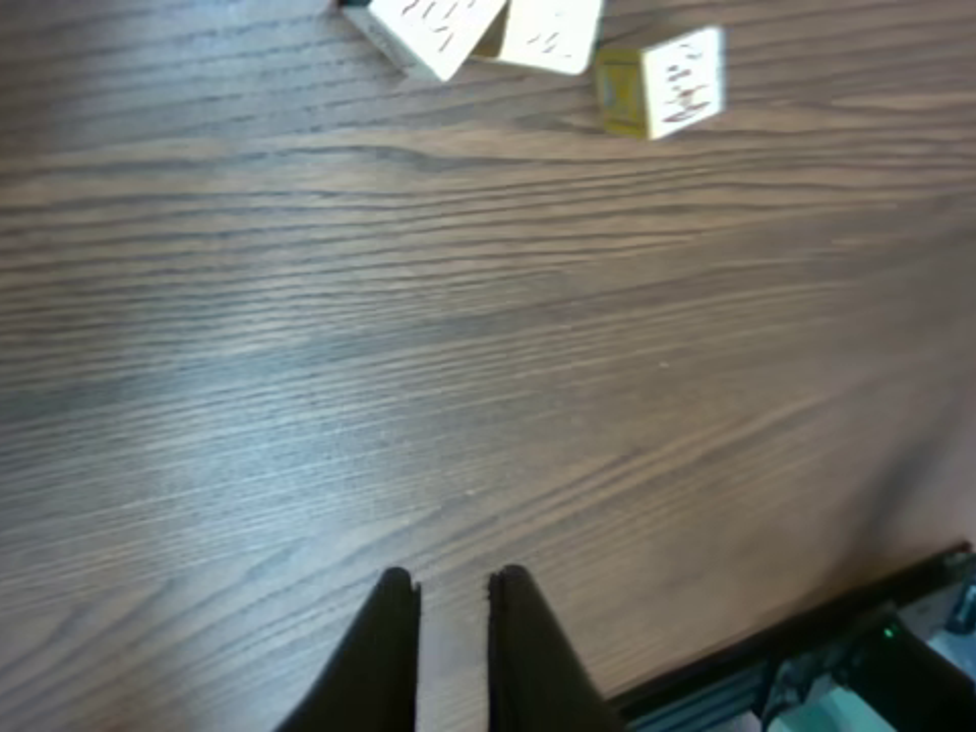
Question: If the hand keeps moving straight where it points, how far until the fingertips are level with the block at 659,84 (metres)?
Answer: The block at 659,84 is 0.168 m ahead.

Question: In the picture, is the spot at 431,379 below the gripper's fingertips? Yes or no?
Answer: No.

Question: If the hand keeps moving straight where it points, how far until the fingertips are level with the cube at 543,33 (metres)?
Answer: The cube at 543,33 is 0.149 m ahead.

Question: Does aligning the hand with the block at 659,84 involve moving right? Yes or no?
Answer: yes

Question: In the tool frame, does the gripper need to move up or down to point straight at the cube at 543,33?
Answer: Go up.

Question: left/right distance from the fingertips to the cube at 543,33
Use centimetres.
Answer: Maybe 3.0 cm right.

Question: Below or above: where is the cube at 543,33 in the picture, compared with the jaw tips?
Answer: In the picture, the cube at 543,33 is above the jaw tips.

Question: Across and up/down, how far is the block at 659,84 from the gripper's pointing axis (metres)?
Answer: Shift 0.073 m right and 0.061 m up.

